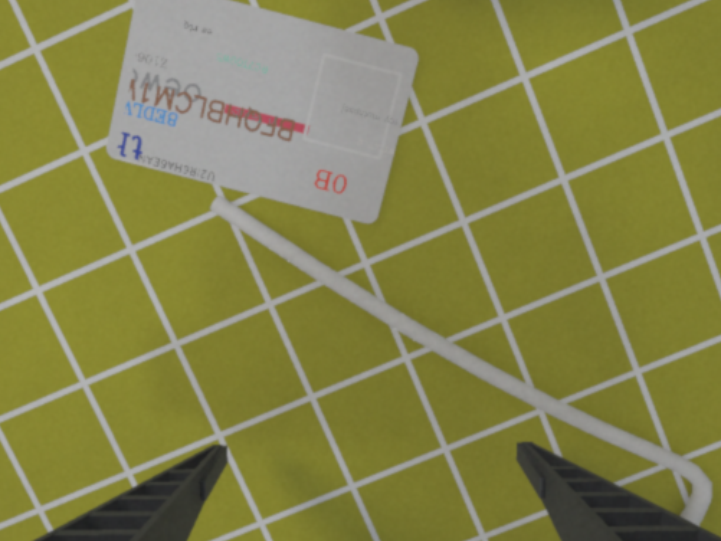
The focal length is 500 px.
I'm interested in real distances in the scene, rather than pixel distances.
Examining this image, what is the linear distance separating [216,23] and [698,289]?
0.17 metres

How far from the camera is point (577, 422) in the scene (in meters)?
0.16

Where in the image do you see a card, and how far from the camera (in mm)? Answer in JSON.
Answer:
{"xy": [259, 101], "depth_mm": 152}

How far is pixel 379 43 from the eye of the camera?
5.89 inches

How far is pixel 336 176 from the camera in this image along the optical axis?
154mm

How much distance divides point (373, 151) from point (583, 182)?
65 mm

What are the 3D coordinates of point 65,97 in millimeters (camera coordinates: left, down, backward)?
(90, -53, -153)

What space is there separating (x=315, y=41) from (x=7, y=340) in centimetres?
13.6

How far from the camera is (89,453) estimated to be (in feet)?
0.54

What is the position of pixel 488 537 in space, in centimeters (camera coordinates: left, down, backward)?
(-4.3, 8.9, -16.7)

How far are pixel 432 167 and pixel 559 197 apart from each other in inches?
1.59

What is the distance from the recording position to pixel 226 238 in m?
0.16

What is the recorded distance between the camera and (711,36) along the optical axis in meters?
0.15

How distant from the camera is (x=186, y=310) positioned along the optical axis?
16.0 centimetres

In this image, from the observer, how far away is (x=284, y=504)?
0.546 feet
